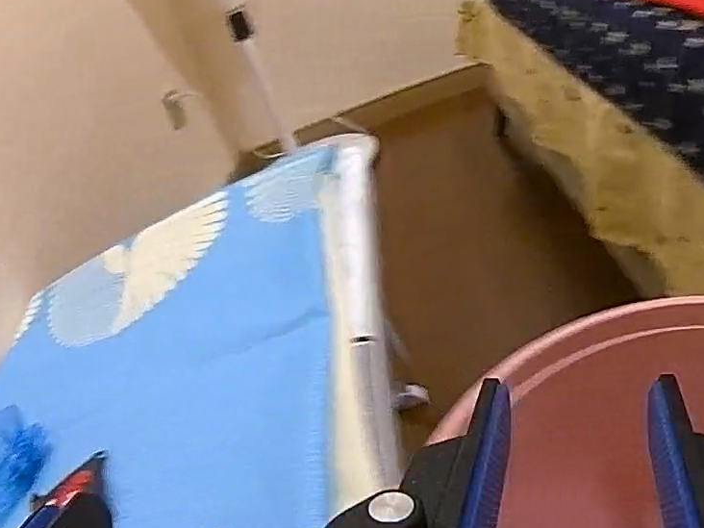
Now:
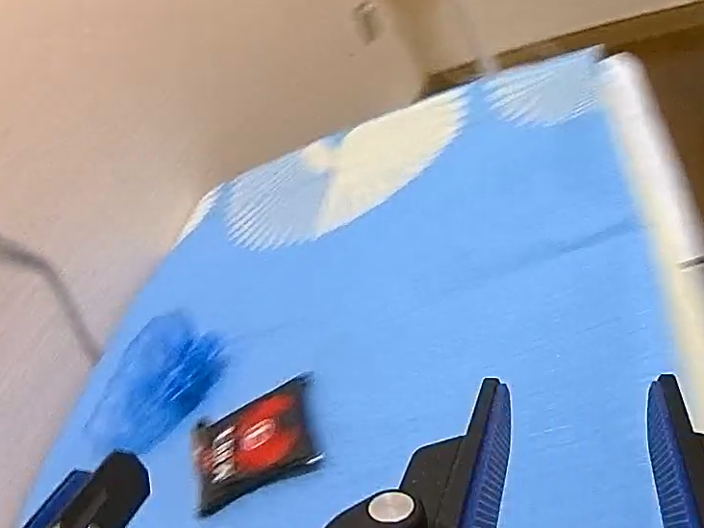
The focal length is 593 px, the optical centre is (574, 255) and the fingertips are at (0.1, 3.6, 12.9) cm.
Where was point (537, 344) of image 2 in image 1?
[250, 416]
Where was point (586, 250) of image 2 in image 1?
[291, 333]
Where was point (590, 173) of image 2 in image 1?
[300, 267]
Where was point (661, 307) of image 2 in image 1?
[330, 381]
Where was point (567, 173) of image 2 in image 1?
[285, 268]
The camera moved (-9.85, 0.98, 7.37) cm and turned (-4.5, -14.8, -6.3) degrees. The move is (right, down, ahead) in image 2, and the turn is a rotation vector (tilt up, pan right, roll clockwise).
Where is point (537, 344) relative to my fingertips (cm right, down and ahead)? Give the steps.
In image 1: (250, 416)
Lens distortion: too large to triangulate
Depth by eye ≈ 26.9 cm
Right of the camera = (x - centre x) · depth / focal length = (537 - 574) · 26.9 / 593 = -1.7 cm
Down from the camera = (y - centre y) · depth / focal length = (344 - 255) · 26.9 / 593 = 4.0 cm
Offset = (right, down, depth) - fingertips = (-1.7, 4.0, 26.9) - (0.1, 3.6, 12.9) = (-1.8, 0.4, 14.0) cm
Between the fingers? no
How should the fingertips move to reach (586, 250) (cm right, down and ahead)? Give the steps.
In image 1: (291, 333)
Lens distortion: too large to triangulate
Depth by eye ≈ 30.9 cm
Right of the camera = (x - centre x) · depth / focal length = (586 - 574) · 30.9 / 593 = 0.6 cm
Down from the camera = (y - centre y) · depth / focal length = (250 - 255) · 30.9 / 593 = -0.3 cm
Offset = (right, down, depth) - fingertips = (0.6, -0.3, 30.9) - (0.1, 3.6, 12.9) = (0.5, -3.9, 18.0) cm
Between the fingers? no
